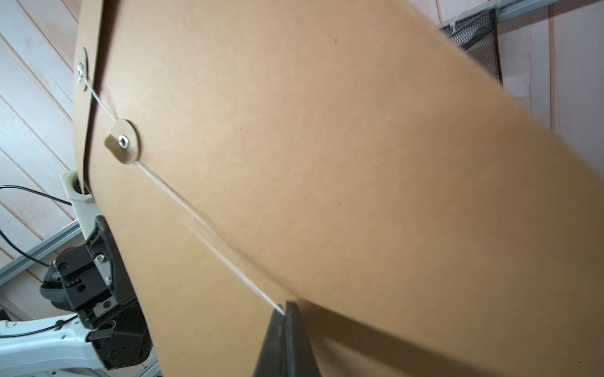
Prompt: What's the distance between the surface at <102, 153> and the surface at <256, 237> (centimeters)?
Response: 12.8 centimeters

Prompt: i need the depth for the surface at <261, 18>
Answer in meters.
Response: 0.067 meters

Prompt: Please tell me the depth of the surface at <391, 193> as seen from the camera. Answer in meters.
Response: 0.059 meters

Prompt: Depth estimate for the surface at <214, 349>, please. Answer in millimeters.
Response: 115 millimeters

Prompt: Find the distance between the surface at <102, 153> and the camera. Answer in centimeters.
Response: 13.7 centimeters

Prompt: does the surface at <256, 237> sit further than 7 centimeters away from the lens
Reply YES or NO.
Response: YES

